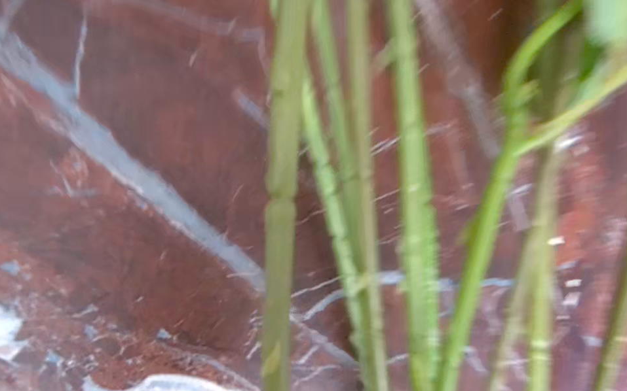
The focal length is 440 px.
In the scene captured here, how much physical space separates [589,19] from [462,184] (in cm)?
5.1

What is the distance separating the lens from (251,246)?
0.123 m

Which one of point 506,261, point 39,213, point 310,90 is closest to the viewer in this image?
point 39,213

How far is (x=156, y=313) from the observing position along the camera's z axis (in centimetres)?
11.4

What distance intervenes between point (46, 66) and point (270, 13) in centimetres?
6.0

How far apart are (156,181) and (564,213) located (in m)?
0.132

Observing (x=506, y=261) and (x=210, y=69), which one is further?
(x=506, y=261)

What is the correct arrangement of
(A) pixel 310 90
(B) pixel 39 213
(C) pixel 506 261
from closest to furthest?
1. (B) pixel 39 213
2. (A) pixel 310 90
3. (C) pixel 506 261

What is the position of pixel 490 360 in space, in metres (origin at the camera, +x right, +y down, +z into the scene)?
(0.057, 0.051, 0.145)

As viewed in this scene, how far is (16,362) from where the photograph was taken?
103 mm

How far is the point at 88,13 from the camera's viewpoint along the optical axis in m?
0.112

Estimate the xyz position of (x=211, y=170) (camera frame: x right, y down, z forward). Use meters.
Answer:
(-0.029, -0.006, 0.120)

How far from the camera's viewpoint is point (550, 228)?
154 mm

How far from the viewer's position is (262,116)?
125mm

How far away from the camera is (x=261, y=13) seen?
12.6 cm

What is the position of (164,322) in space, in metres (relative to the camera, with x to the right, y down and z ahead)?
(-0.041, 0.032, 0.115)

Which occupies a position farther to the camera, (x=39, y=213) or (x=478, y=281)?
(x=478, y=281)

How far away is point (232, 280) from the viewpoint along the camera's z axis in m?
0.121

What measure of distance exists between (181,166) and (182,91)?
0.019 m

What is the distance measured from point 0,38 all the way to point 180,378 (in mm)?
93

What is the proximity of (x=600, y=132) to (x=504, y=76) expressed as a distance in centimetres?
4.2

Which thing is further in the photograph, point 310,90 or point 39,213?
point 310,90

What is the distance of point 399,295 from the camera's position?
5.31 inches
